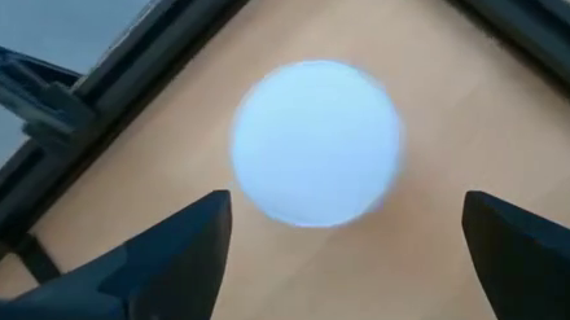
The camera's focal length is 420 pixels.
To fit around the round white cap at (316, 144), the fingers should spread 46 mm.
